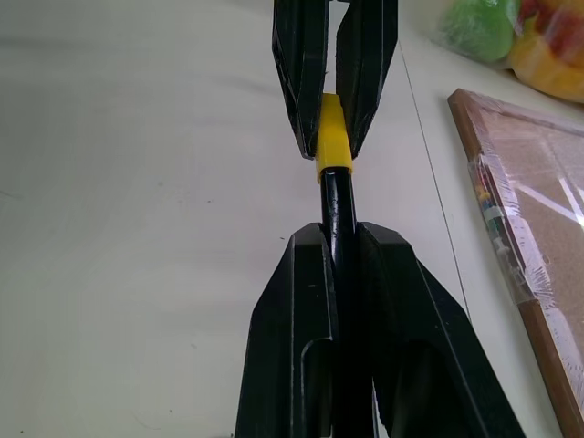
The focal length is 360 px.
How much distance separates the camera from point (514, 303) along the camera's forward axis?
0.907 feet

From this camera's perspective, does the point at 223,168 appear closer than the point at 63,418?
No

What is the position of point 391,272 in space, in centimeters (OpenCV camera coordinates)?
(2.0, 1.0, 6.8)

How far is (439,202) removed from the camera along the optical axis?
30.4 cm

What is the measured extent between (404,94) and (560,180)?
194 millimetres

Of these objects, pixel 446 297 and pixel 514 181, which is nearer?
pixel 446 297

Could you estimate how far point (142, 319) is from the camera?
177 mm

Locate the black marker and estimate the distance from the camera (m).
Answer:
[335, 213], 0.094 m

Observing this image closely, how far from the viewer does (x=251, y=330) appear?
65 millimetres

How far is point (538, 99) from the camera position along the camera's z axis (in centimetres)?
45.0

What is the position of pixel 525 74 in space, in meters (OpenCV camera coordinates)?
(0.290, -0.176, 0.433)

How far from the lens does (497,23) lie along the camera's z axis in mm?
398

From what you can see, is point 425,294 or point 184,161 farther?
point 184,161

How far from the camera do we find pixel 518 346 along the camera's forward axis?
258 mm

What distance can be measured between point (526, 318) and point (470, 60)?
1.049ft

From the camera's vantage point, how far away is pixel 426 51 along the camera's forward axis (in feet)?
1.356

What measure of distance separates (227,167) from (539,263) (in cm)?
26.6

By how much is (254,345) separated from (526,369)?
270 mm
